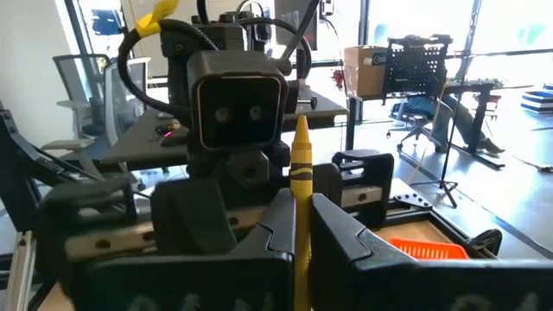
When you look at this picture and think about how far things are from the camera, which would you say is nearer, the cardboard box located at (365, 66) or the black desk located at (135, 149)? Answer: black desk
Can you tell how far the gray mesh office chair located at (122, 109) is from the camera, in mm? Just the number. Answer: 1604
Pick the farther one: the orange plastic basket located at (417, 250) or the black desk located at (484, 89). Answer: black desk
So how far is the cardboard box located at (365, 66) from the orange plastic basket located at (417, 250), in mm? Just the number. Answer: 1830
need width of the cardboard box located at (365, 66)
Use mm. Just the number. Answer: 307
